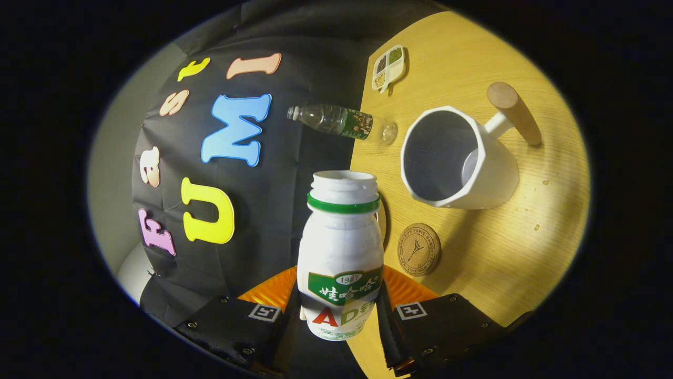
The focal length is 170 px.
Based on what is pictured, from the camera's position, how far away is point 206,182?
1.800ft

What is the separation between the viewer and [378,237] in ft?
0.320

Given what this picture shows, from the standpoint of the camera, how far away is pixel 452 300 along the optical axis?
61mm

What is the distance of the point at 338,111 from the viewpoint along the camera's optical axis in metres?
0.265

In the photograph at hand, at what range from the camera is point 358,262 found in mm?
87

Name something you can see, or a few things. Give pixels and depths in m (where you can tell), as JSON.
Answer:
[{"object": "small white tray", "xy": [388, 67]}, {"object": "wooden bench", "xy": [526, 248]}, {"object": "clear plastic bottle", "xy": [340, 122]}, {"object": "black cloth wall", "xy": [273, 210], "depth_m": 0.629}]

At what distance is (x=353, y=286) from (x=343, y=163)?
23.57 inches

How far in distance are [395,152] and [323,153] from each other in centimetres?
36.3

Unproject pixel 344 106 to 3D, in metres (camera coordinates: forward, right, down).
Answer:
(0.609, 0.009, -0.415)

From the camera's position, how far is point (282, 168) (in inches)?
23.99

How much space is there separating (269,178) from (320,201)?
1.924ft

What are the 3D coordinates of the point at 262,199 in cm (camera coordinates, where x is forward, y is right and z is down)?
(61.3, -30.6, 1.5)

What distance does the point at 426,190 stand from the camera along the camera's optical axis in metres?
0.120

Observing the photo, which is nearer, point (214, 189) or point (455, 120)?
point (455, 120)

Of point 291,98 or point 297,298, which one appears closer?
point 297,298

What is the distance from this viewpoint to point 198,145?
510 mm

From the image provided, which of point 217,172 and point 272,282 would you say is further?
point 217,172

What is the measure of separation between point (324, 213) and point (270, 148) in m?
0.602
